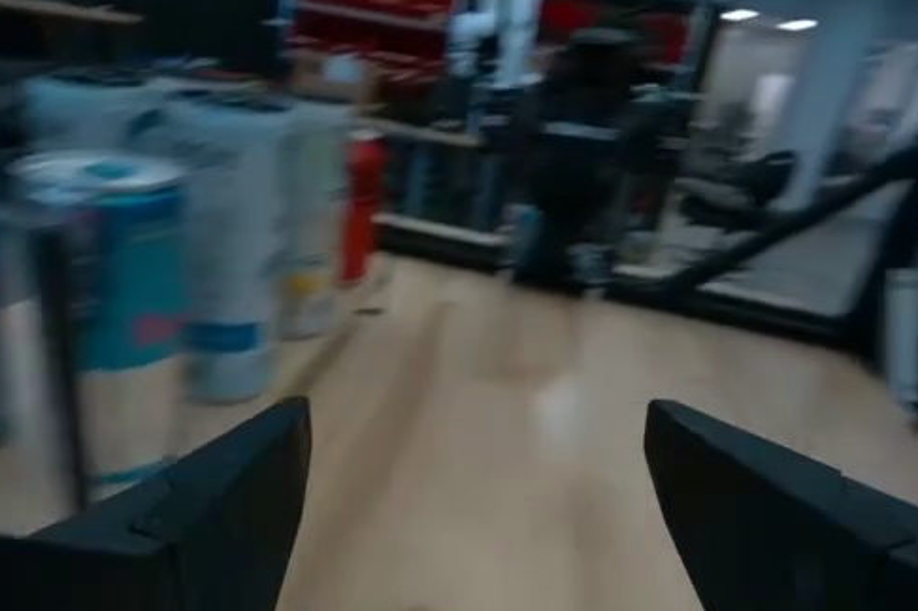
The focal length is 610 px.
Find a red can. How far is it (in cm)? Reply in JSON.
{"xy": [368, 157], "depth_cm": 47.4}
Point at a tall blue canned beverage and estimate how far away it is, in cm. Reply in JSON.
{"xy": [114, 189], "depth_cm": 20.5}
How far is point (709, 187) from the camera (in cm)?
338.5
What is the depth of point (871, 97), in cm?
389.7
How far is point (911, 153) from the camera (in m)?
0.641
